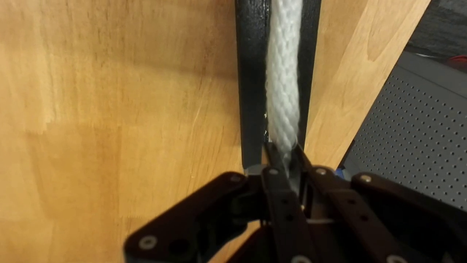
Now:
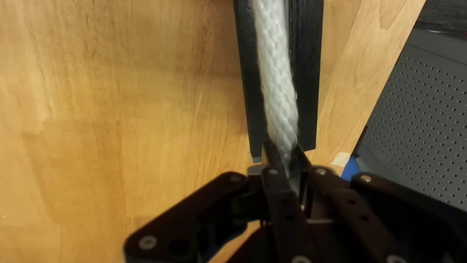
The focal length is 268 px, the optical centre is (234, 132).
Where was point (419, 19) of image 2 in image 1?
[409, 43]
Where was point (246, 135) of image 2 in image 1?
[238, 146]
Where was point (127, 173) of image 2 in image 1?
[123, 176]
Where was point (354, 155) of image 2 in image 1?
[340, 168]
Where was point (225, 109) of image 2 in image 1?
[221, 123]
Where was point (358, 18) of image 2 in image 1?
[348, 49]
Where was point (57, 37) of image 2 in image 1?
[69, 47]
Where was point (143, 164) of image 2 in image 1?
[139, 168]
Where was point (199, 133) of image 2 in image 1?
[195, 143]
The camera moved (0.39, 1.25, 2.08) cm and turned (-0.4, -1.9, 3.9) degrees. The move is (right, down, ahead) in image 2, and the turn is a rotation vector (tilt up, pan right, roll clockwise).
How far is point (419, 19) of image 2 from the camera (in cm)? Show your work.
Match in image 1: (409, 43)
Lens distortion: small
With the camera's turn undone = (409, 43) rotated by (0.4, 1.9, -3.9) degrees = (416, 27)
Shift in y = 27 - 19 = 8 px, too small to triangulate
Depth by eye ~ 105.0 cm
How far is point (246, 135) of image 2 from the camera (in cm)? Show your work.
Match in image 1: (238, 146)
Lens distortion: small
With the camera's turn undone = (238, 146) rotated by (0.4, 1.9, -3.9) degrees = (248, 144)
Shift in y = 144 - 135 = 9 px, too small to triangulate
Depth by eye ~ 32.7 cm
